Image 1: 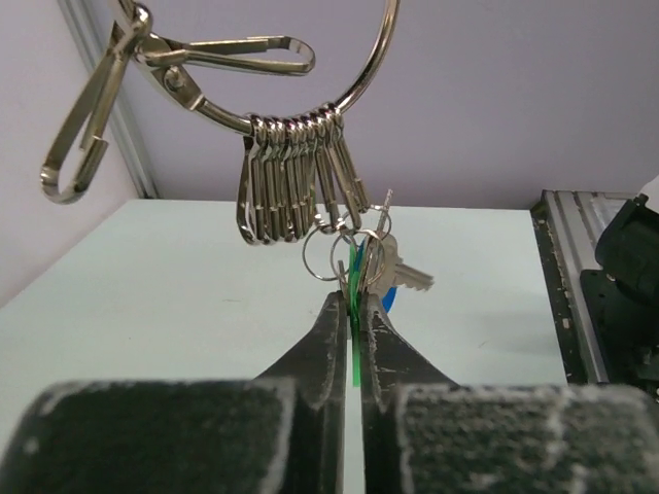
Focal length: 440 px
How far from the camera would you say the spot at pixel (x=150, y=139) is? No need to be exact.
around 0.84 metres
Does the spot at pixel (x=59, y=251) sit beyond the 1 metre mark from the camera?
no
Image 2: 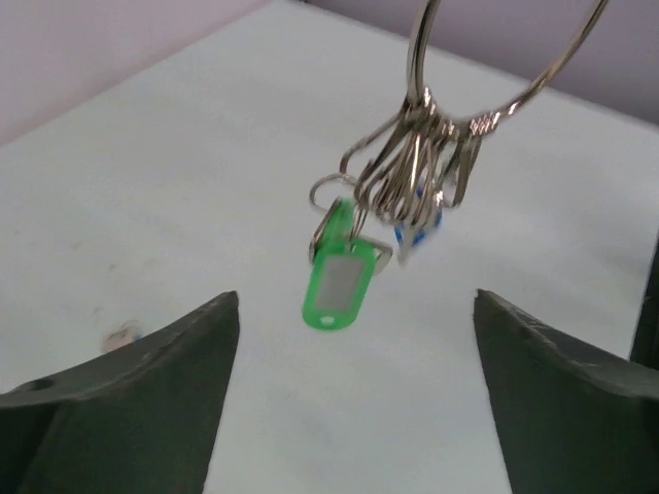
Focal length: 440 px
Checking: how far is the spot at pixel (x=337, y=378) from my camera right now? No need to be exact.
around 0.37 metres
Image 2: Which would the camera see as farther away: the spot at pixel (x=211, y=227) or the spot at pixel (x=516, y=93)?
the spot at pixel (x=516, y=93)
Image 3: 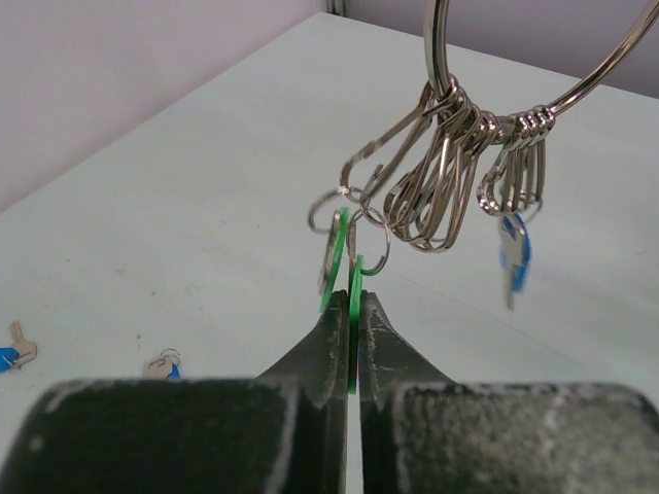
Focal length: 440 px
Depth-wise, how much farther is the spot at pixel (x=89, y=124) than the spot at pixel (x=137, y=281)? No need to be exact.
around 0.13 metres
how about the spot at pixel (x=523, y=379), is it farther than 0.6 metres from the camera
no
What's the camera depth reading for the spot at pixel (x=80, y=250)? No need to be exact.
around 0.49 metres
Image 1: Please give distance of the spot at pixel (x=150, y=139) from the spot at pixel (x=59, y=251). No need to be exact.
around 0.26 metres
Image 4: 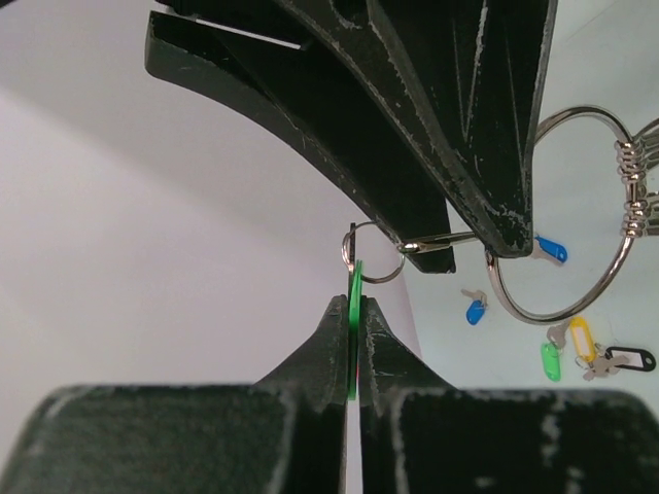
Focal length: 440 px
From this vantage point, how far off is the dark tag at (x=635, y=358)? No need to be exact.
around 0.40 metres
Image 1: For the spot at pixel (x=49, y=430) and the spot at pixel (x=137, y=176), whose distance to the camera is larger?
the spot at pixel (x=137, y=176)
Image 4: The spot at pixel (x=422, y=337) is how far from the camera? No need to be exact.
around 0.77 metres
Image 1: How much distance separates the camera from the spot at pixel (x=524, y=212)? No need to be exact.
around 0.67 metres
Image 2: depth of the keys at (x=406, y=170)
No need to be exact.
around 0.13 metres
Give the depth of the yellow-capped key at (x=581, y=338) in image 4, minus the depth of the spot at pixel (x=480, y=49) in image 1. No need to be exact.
-0.16 metres
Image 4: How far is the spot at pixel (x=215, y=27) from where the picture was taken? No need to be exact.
around 0.14 metres
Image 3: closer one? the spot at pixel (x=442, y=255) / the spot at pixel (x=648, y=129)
the spot at pixel (x=442, y=255)
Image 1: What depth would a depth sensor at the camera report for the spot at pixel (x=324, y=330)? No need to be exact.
around 0.11 metres
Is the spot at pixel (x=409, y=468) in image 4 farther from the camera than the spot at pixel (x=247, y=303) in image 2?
no
